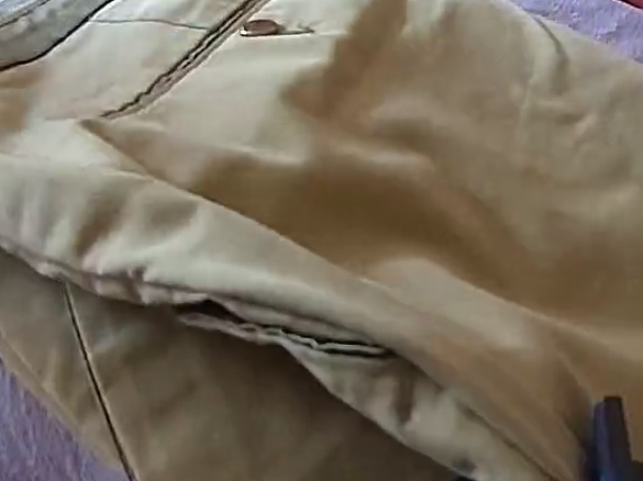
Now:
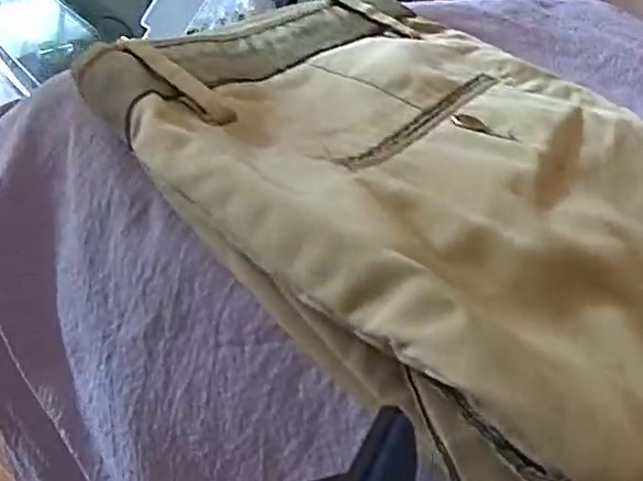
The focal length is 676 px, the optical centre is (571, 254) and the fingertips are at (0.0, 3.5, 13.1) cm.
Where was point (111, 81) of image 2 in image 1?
out of view
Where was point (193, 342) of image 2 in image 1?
out of view
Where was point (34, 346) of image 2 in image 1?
out of view
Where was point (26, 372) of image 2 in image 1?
out of view
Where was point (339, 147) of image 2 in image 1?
[100, 105]
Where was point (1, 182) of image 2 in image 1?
out of view
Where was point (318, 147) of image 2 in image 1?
[74, 111]
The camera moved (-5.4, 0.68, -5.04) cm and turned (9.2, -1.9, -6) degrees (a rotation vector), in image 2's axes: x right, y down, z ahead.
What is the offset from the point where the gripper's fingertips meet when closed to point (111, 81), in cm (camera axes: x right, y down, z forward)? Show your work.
Same point in image 1: out of view, so can't triangulate
Depth by eye ≈ 16.3 cm
Right of the camera ≈ -13.7 cm
Down from the camera ≈ -5.2 cm
From the fingertips = (right, down, depth) - fingertips = (-13.7, -5.2, 16.3) - (0.0, 3.5, 13.1) = (-13.7, -8.7, 3.2) cm
Between the fingers? no
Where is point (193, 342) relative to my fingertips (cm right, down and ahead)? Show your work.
Same point in image 1: out of view, so can't triangulate
Depth by eye ≈ 18.1 cm
Right of the camera ≈ -11.4 cm
Down from the camera ≈ 2.7 cm
From the fingertips = (right, down, depth) - fingertips = (-11.4, 2.7, 18.1) - (0.0, 3.5, 13.1) = (-11.4, -0.8, 5.0) cm
Between the fingers? no
